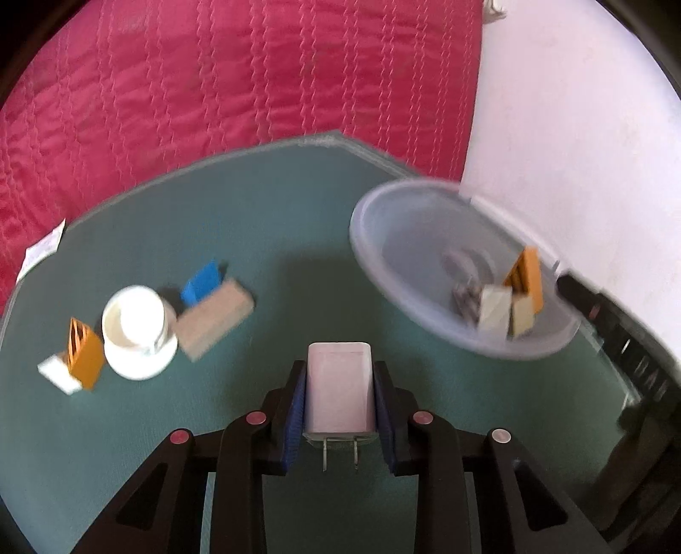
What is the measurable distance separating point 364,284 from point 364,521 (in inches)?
6.43

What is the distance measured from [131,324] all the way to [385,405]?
16.0cm

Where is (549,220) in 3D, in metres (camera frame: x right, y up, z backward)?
(0.637, 0.242, -0.594)

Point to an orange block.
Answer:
(85,354)

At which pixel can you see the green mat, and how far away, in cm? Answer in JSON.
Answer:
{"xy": [298, 239], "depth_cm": 23.8}

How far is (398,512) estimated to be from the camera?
101 mm

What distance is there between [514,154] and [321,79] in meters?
0.620

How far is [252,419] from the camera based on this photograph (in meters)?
0.072

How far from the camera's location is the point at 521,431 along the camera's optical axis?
0.126 meters

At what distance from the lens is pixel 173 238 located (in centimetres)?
23.8

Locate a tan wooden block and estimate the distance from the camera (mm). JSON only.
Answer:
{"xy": [215, 322], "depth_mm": 158}

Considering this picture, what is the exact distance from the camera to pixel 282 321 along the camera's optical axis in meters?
0.178

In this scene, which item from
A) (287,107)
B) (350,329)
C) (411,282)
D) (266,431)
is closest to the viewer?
(266,431)

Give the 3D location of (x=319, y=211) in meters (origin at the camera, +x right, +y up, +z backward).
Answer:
(-0.025, 0.095, -0.273)

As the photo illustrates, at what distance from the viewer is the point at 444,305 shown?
0.626 ft

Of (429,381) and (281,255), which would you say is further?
(281,255)

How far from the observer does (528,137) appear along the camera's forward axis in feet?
1.729

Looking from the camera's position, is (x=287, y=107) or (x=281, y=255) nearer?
(x=281, y=255)

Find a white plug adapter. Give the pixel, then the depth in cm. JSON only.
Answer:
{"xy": [339, 392], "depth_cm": 9.9}

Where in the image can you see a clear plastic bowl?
[383,239]

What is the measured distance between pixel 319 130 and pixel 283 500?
2.023 feet

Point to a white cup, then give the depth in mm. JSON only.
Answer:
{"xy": [136, 328], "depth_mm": 130}

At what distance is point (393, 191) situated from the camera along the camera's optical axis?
245 millimetres
